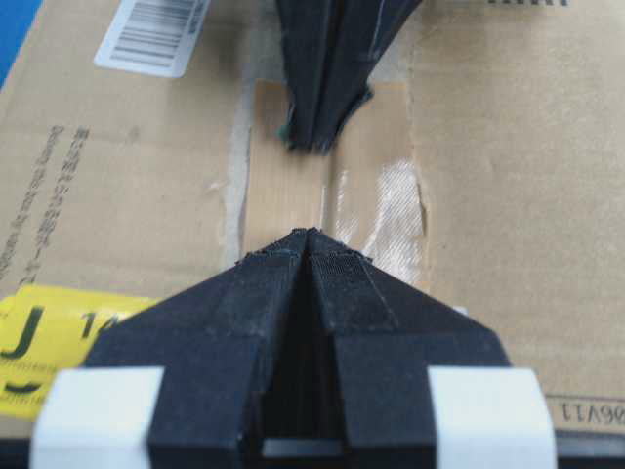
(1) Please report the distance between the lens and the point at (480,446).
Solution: 0.061 metres
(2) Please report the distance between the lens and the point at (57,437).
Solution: 0.061 metres
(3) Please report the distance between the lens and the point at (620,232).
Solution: 0.156 metres
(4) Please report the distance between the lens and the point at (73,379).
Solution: 0.066 metres
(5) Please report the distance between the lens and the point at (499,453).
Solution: 0.061 metres
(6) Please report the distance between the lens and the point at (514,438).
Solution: 0.061 metres
